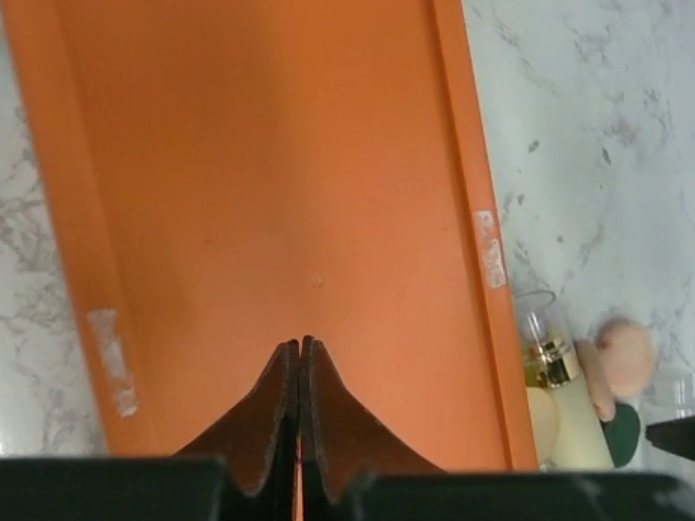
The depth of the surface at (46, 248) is 0.299 m.
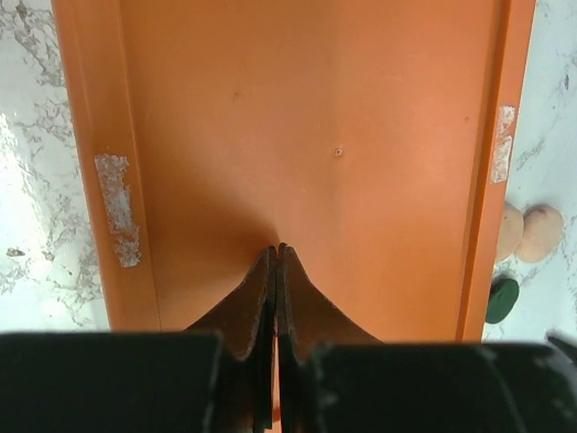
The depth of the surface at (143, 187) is 0.126 m.
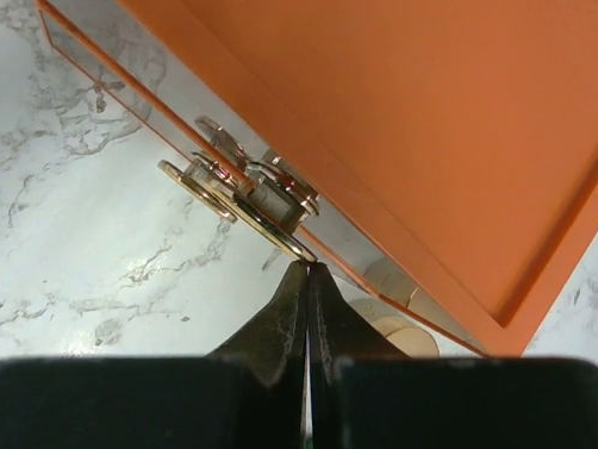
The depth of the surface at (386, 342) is 0.087 m.
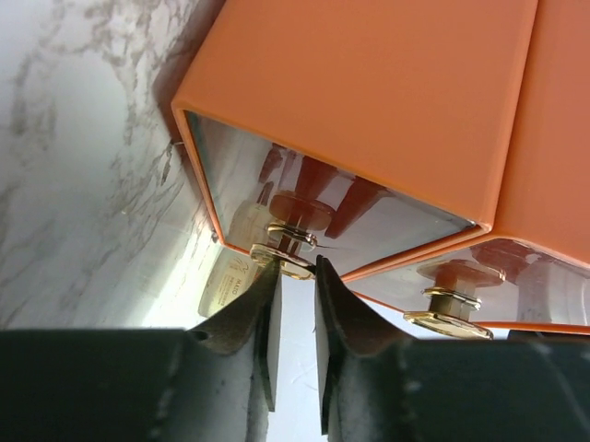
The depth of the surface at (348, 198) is 0.092 m.
